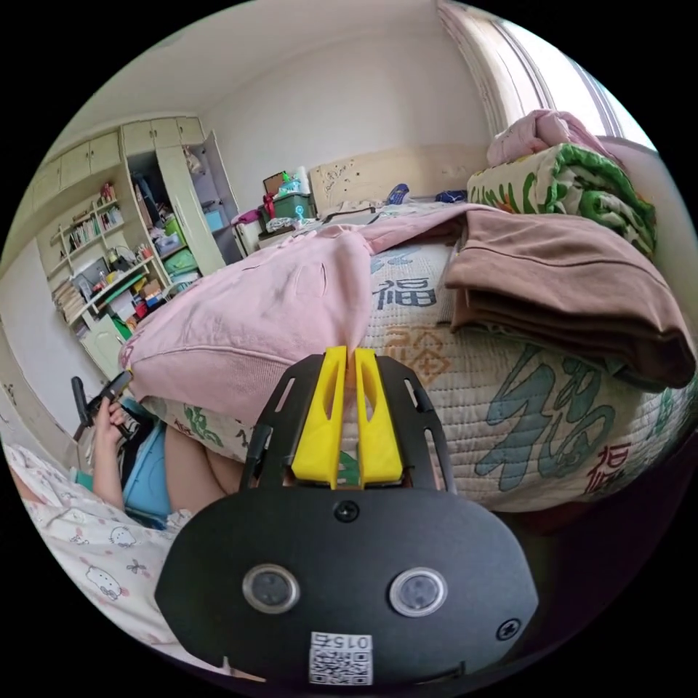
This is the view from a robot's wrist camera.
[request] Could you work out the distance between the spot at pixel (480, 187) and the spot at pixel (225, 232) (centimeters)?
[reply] ~402.6 cm
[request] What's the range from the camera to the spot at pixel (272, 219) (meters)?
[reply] ~2.468 m
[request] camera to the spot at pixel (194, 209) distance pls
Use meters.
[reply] ~2.298 m
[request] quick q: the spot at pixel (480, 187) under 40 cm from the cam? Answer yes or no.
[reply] no
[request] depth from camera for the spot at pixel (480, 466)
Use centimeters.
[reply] ~17.4 cm
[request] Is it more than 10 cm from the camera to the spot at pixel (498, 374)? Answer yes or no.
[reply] yes
